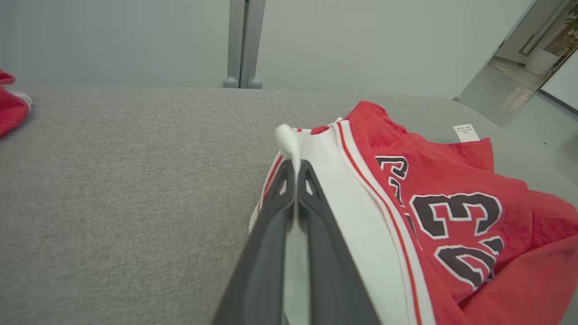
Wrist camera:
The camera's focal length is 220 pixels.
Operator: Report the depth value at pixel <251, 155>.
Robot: 21.3 centimetres
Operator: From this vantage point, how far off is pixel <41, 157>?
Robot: 16.2 centimetres
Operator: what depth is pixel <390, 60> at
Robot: 72.3 centimetres
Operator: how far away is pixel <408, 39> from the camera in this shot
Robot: 68.5 centimetres
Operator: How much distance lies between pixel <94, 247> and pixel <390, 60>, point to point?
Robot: 83.5 centimetres
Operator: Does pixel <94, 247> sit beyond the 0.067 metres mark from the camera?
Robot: yes
